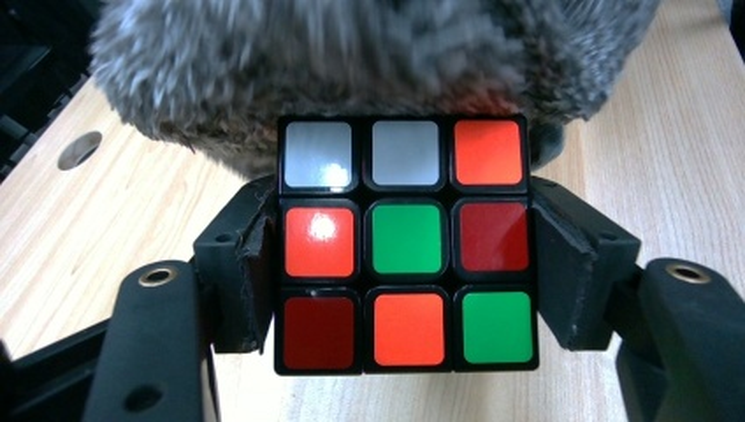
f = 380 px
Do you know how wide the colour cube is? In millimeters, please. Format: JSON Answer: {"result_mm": 58}
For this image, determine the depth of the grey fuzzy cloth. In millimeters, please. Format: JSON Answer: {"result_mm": 82}
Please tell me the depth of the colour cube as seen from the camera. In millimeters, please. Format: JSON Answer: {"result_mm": 86}
